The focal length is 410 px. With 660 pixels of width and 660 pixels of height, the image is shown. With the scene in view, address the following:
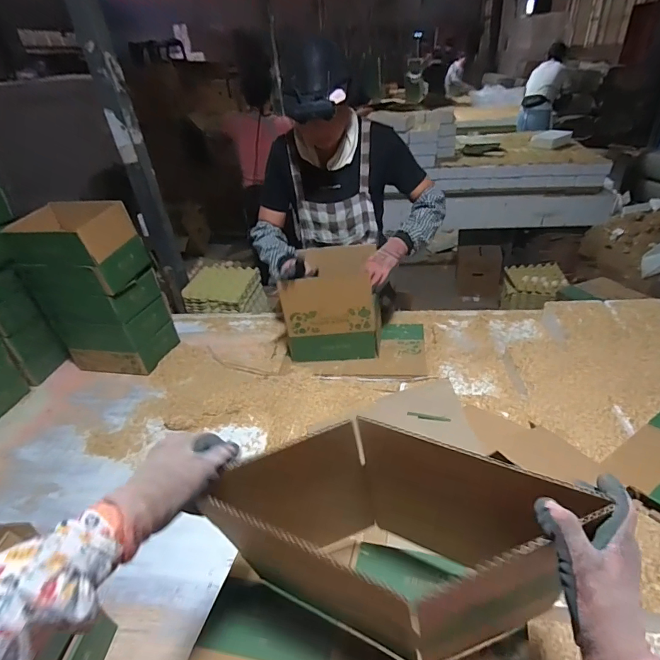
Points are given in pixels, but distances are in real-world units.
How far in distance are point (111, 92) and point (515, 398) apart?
1.781 metres

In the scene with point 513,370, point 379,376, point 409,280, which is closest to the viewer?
point 513,370

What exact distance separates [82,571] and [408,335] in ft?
3.625

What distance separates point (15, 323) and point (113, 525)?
3.707ft

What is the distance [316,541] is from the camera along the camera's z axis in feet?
1.924

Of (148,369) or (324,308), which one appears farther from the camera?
(148,369)

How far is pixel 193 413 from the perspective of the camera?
1074mm

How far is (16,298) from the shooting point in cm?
119.4

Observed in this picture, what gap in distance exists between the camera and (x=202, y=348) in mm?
1363

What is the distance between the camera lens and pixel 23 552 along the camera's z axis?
0.285 meters

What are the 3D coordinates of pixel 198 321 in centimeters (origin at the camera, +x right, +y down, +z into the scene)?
(-46.8, -2.2, 153.9)

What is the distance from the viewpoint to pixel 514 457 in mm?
739

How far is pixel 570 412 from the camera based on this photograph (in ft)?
2.885

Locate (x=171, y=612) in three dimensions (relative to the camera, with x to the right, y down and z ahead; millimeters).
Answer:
(-271, 488, 686)

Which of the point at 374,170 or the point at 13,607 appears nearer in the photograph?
the point at 13,607

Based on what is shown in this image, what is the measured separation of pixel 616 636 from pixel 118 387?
49.91 inches

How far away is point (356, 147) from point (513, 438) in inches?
34.67

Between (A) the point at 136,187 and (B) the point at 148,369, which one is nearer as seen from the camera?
(B) the point at 148,369

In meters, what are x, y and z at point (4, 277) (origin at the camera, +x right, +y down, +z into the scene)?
(-0.848, -0.129, 1.170)

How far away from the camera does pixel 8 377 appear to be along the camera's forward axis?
1.175 meters

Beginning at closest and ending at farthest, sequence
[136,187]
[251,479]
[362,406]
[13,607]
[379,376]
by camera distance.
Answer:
[13,607] < [251,479] < [362,406] < [379,376] < [136,187]

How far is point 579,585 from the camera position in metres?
0.265

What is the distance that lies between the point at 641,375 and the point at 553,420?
0.316 m
